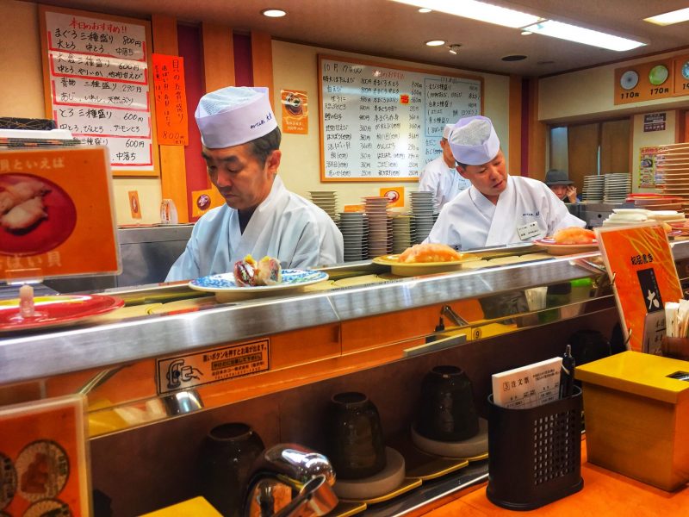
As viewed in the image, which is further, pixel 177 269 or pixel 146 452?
pixel 177 269

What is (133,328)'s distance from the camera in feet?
2.43

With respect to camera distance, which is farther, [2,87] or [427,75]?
[427,75]

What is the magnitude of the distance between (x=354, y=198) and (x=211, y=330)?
503cm

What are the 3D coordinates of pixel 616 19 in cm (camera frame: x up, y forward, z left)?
(206, 486, -234)

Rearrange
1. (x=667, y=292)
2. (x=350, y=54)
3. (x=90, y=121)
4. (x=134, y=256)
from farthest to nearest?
1. (x=350, y=54)
2. (x=90, y=121)
3. (x=134, y=256)
4. (x=667, y=292)

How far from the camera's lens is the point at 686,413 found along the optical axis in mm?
1044

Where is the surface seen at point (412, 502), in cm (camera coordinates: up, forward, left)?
(-44, 102, -12)

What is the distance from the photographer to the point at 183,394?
77cm

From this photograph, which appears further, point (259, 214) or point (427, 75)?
point (427, 75)

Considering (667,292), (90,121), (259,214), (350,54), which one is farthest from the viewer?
(350,54)

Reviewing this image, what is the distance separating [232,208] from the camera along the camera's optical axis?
2428mm

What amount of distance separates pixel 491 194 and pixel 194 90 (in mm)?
2808

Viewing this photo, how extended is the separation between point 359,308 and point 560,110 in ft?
22.5

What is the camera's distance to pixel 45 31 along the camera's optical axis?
12.9ft

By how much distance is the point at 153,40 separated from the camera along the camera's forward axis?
436cm

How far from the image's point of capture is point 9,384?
2.05 ft

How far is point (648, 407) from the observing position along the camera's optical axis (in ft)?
3.48

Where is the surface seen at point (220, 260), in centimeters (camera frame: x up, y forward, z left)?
(-1, 242, 53)

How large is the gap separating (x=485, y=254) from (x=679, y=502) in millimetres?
813

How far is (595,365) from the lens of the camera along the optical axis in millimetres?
1179

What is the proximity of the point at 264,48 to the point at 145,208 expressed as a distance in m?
1.75

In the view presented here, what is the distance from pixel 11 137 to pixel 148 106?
1.94 metres
